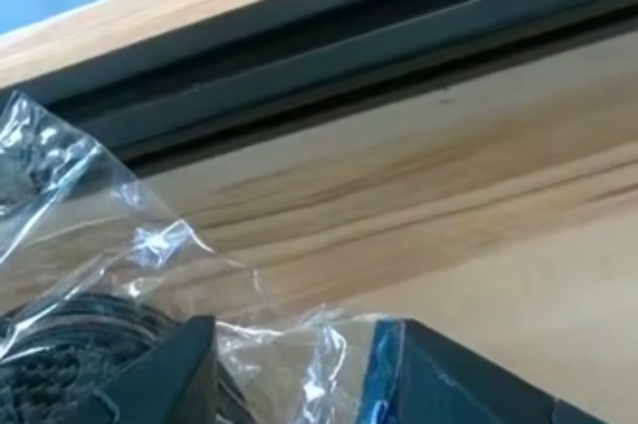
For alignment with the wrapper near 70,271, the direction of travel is left.
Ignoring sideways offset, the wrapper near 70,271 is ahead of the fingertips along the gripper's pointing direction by 0.8 inches.
